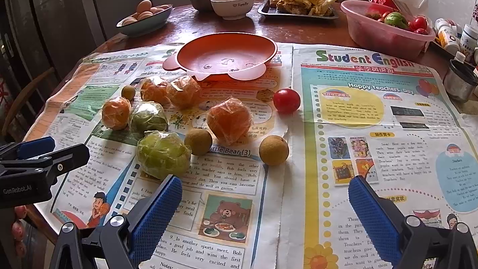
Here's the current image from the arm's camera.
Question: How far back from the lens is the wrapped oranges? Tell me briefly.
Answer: I'd estimate 7.0 inches.

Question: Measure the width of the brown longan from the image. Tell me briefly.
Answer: Around 1.0 inches, I'd say.

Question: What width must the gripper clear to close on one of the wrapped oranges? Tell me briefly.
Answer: roughly 1.5 inches

